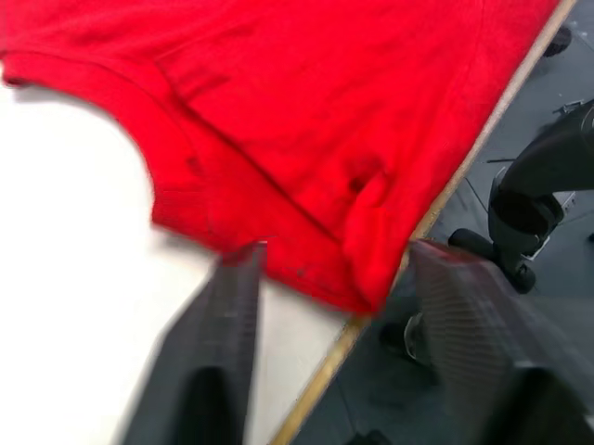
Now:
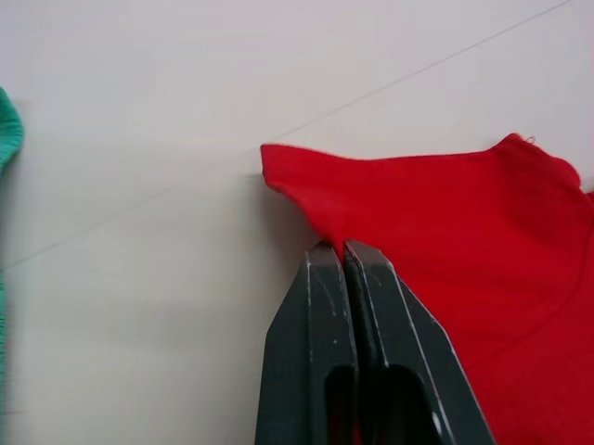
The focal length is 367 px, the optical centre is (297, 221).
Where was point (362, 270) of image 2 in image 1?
on the gripper
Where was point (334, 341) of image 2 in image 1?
on the gripper
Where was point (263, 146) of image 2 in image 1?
out of view
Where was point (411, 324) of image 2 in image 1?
on the gripper
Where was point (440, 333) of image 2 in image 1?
on the gripper
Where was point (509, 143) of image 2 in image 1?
out of view
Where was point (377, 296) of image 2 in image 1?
on the gripper
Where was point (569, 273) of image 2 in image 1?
out of view
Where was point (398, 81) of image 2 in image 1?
out of view
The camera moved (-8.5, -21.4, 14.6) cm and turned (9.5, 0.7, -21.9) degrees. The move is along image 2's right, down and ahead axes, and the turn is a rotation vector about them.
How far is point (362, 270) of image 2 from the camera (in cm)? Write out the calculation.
Match in image 1: it moves with the camera, so can't triangulate
Estimated depth ~ 7.1 cm
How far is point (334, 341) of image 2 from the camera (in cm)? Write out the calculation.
Match in image 1: it moves with the camera, so can't triangulate
Estimated depth ~ 5.8 cm
